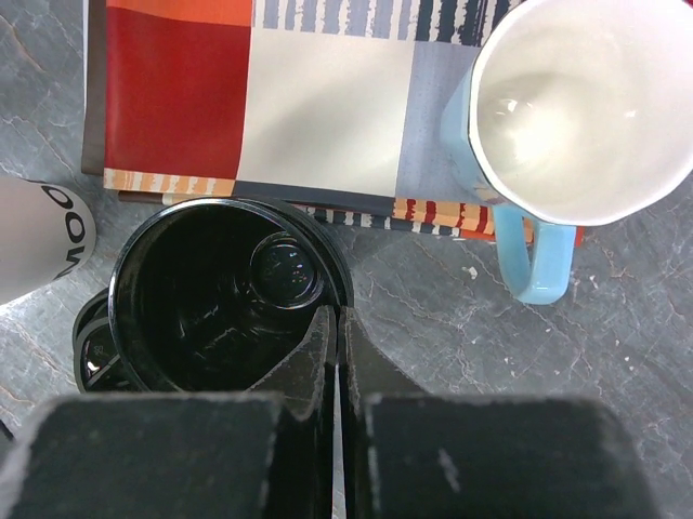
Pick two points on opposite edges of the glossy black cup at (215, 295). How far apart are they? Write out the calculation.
Actual span ≈ 9.1 cm
Edge pixels: (108, 295), (352, 295)
Span in the image = 352 - 108 = 244 px
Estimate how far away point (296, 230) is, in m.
0.16
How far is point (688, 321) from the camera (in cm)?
26.8
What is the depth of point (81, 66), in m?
0.26
